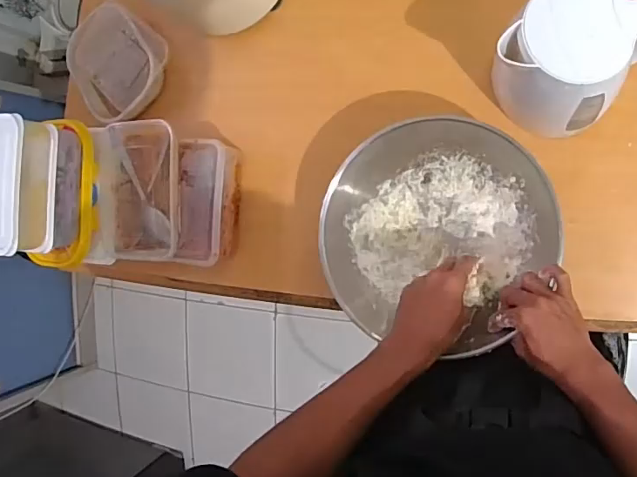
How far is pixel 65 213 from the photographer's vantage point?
0.621 meters

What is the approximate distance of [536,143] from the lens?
621 mm

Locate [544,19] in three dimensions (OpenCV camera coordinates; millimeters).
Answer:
(195, -196, 416)

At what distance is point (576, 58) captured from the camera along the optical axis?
41.4 cm

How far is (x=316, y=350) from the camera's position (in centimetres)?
150.5

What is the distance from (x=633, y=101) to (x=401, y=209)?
332 mm

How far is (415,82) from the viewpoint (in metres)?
0.657

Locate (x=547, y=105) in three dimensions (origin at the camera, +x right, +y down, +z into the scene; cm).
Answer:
(27.4, -16.3, 59.5)

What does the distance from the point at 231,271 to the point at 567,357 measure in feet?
1.491

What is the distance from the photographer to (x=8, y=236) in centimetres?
52.0

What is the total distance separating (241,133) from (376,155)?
0.203m

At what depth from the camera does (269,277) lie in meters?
0.733

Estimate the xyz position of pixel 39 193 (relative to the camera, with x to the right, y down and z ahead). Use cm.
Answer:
(-33.5, -4.9, 57.7)

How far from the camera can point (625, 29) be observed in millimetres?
393

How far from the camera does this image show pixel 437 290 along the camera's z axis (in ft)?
1.830
